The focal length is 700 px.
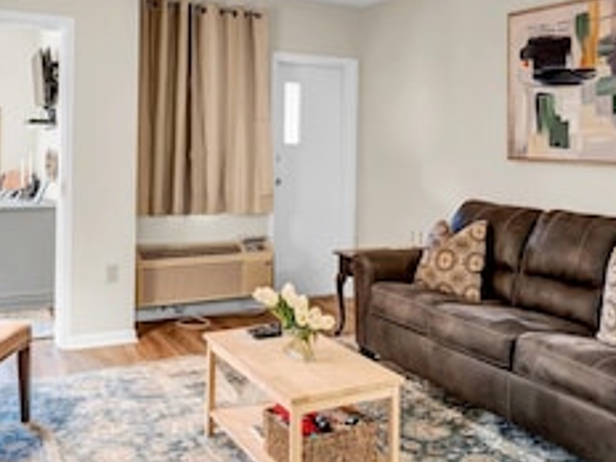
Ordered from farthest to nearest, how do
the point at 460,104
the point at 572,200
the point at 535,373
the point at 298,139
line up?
the point at 298,139, the point at 460,104, the point at 572,200, the point at 535,373

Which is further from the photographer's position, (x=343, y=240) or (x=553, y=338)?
(x=343, y=240)

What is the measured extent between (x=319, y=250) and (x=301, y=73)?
1493mm

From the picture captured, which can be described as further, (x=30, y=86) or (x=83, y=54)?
(x=30, y=86)

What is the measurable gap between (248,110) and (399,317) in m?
2.31

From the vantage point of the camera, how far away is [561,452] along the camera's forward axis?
288 centimetres

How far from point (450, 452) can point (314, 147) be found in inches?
132

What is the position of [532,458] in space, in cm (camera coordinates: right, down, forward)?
(90, 89, 283)

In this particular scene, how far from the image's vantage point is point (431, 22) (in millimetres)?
4853

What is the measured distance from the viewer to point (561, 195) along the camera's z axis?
3.84 meters

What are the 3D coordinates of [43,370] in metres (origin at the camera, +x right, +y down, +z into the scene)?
(-1.42, 0.73, 4.03)

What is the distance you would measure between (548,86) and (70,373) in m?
3.08

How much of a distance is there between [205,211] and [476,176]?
2.02 metres

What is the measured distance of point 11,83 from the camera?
6871 millimetres

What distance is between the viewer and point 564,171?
150 inches

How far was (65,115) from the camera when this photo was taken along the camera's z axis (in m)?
4.30

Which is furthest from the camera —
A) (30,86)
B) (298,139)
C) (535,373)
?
(30,86)

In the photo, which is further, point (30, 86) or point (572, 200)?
point (30, 86)

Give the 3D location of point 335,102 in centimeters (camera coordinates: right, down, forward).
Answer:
(25, -111, 581)

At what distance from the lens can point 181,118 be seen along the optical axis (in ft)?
16.7

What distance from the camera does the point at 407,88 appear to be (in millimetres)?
5133

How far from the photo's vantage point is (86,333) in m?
4.49

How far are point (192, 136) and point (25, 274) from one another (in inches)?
67.0
